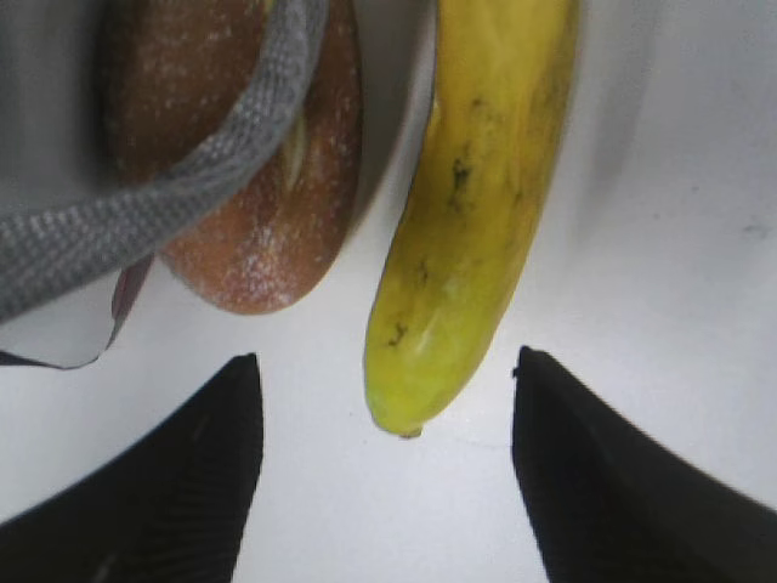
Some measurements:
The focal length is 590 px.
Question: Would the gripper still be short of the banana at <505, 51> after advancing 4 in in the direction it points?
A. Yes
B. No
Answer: B

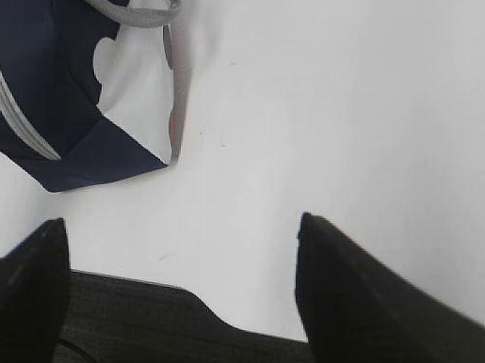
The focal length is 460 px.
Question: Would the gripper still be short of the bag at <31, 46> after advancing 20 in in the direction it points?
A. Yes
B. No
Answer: B

